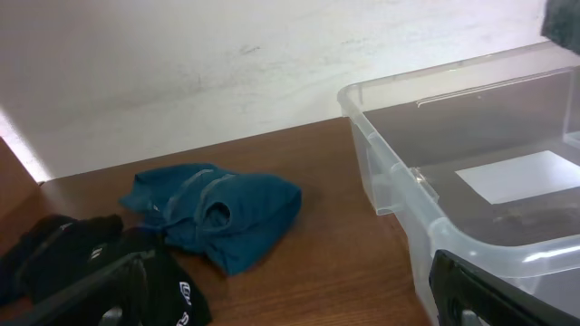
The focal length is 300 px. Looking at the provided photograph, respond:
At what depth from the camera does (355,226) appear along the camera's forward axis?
0.344 m

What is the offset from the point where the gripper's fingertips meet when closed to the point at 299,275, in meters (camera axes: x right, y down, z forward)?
(0.009, 0.081, 0.206)

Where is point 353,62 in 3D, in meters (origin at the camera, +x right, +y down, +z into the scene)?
(0.121, -0.198, 0.570)

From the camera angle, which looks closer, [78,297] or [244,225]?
[78,297]

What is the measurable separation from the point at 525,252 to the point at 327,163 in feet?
1.167

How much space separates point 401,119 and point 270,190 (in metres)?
0.187

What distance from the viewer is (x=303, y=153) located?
51.9cm

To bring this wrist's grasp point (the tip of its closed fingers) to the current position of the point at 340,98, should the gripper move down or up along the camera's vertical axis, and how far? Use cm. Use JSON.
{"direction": "up", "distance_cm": 10.8}

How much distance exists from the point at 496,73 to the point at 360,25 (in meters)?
0.263

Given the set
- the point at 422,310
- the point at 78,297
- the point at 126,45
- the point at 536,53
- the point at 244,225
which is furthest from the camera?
the point at 126,45

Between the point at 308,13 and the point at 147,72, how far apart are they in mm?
321

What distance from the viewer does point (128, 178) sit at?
57.7cm

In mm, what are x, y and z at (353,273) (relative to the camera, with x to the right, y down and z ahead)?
(61, 108, 289)

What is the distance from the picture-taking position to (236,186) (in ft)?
1.061

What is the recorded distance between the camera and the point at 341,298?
0.270m

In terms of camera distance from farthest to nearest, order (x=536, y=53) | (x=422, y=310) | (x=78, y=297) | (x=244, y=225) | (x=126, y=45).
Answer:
(x=126, y=45) > (x=536, y=53) > (x=244, y=225) > (x=422, y=310) > (x=78, y=297)

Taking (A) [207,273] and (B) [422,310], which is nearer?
(B) [422,310]

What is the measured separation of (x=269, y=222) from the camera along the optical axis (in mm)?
328

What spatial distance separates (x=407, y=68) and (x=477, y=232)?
15.26 inches

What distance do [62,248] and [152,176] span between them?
0.441 ft

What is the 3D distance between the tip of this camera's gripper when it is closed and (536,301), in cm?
6.3

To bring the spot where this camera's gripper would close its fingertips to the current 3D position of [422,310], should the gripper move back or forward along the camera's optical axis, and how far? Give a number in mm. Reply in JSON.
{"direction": "forward", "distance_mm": 150}

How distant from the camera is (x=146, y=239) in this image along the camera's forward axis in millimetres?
347

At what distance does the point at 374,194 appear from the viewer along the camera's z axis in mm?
342

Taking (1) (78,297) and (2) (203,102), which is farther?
(2) (203,102)

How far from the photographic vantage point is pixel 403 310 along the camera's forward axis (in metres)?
0.248

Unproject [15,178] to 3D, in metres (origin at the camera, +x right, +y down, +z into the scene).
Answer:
(-0.557, 0.030, 0.589)
